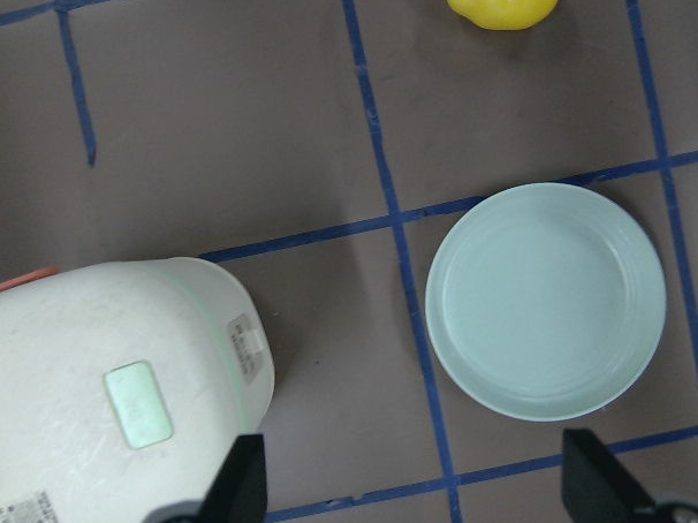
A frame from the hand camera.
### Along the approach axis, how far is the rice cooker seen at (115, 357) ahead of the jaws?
Estimated 0.125 m.

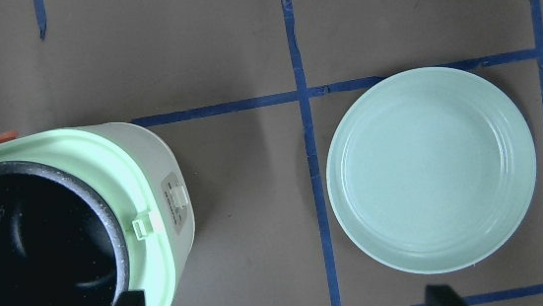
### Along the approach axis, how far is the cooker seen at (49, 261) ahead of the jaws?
Estimated 0.238 m.

